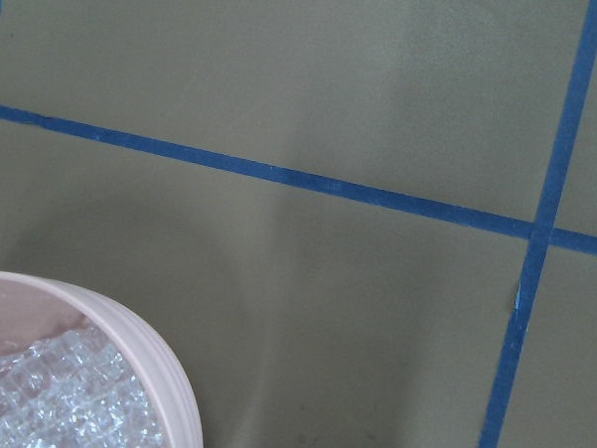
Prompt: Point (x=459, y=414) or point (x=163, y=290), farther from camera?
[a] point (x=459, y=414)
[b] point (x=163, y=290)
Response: b

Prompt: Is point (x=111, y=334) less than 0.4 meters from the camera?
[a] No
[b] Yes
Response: b

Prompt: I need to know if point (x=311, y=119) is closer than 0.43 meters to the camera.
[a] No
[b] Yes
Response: b

